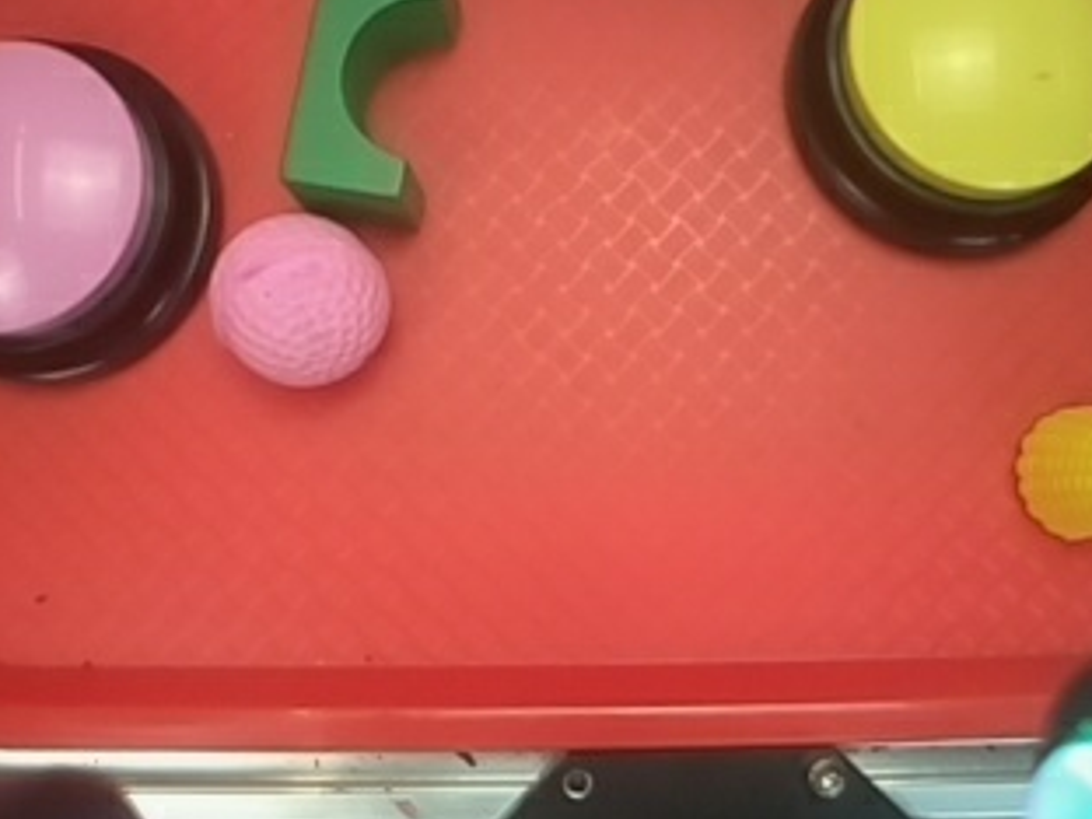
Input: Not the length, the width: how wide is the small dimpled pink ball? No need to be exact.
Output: Just about 41 millimetres.
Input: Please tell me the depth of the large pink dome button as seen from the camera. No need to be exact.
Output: That's 261 millimetres.
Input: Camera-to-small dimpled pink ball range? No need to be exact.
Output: Roughly 258 millimetres from the viewpoint.
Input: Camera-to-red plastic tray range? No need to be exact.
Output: Roughly 287 millimetres from the viewpoint.
